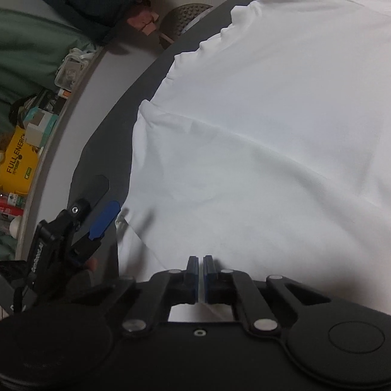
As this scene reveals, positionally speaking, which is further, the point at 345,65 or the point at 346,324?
the point at 345,65

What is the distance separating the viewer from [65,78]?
3.227 feet

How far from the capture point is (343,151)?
135mm

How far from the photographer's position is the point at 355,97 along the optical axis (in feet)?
0.440

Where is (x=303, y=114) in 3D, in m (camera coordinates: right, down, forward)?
(0.092, -0.071, 0.168)

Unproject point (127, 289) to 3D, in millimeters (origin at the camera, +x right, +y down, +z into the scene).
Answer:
(-26, 36, 77)

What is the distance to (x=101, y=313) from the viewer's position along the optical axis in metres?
0.058

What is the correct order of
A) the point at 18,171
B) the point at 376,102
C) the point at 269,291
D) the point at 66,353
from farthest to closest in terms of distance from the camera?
the point at 18,171
the point at 376,102
the point at 269,291
the point at 66,353

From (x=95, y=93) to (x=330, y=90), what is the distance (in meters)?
1.088

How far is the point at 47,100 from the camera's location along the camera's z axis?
1038mm

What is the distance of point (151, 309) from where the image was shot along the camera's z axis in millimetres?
63

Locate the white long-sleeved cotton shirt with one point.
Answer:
[271, 156]

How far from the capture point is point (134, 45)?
1230 mm

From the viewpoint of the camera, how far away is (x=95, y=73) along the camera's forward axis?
980 millimetres

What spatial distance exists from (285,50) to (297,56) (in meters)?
0.024

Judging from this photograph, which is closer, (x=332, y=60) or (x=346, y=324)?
(x=346, y=324)

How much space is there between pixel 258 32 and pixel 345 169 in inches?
9.42
